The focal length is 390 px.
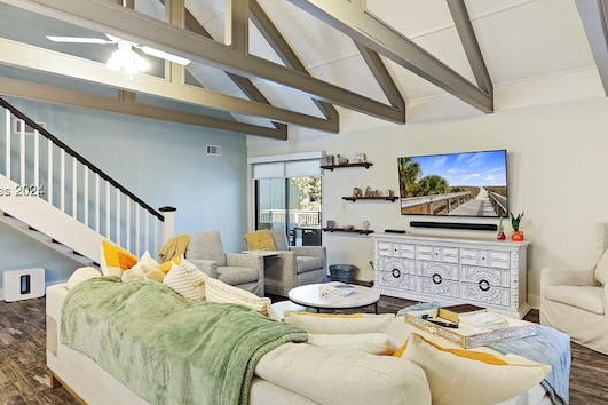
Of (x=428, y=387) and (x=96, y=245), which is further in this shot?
(x=96, y=245)

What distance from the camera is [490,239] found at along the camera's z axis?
478 cm

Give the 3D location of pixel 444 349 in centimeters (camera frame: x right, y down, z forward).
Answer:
(48, 50, 133)

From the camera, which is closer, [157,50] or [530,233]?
[157,50]

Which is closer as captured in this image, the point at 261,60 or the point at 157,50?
the point at 157,50

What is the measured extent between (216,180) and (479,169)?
15.7 ft

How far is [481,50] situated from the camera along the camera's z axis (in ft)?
14.7

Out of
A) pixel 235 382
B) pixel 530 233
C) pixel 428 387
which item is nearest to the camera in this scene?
pixel 428 387

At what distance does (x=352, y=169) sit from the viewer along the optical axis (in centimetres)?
647

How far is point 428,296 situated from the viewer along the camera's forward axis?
499 centimetres

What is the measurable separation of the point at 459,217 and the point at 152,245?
466 cm

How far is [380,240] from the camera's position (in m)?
5.46

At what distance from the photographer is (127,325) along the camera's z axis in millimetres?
1965

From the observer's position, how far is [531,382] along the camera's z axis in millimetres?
1250

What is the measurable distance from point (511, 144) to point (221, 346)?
180 inches

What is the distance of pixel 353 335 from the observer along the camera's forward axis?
5.20 feet

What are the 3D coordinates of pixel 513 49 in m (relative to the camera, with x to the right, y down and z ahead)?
(2.37, -1.72, 4.31)

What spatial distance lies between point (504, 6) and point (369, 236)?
3465 mm

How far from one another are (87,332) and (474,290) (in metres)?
4.00

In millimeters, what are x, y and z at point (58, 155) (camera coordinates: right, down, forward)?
(-3560, -696, 5905)

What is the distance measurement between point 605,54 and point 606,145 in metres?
1.40

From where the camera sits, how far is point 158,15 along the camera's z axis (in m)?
6.21

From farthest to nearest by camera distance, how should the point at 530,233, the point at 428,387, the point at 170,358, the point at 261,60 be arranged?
the point at 530,233 → the point at 261,60 → the point at 170,358 → the point at 428,387
